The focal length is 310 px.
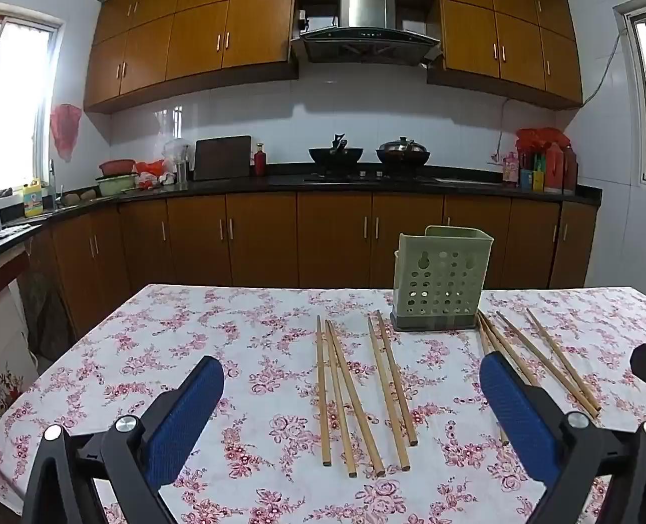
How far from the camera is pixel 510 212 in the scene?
58.60 inches

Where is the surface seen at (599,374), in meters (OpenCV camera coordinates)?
(0.365, 0.152, 0.268)

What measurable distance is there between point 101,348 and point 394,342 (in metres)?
0.429

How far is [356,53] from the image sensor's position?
161.8 cm

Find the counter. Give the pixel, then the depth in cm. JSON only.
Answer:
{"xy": [233, 504], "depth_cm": 17.6}

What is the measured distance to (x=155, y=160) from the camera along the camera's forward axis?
2055 mm

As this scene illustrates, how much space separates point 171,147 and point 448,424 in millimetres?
2312

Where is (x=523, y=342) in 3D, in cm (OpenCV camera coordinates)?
(29.1, 11.8, 37.3)

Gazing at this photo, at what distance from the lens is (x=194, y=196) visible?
1.550 metres

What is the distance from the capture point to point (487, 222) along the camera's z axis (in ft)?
4.975

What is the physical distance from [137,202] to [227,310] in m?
1.494

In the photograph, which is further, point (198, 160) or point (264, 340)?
point (198, 160)

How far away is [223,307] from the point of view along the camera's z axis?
1.652 ft

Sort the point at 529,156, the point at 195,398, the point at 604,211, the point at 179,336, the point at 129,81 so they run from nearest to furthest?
the point at 195,398 → the point at 179,336 → the point at 604,211 → the point at 129,81 → the point at 529,156

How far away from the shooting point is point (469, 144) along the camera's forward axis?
74.98 inches

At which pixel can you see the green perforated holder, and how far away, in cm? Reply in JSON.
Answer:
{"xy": [441, 283], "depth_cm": 40.5}

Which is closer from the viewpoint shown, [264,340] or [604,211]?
[264,340]

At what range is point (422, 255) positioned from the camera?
0.390 m

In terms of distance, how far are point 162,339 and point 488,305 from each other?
1.789ft
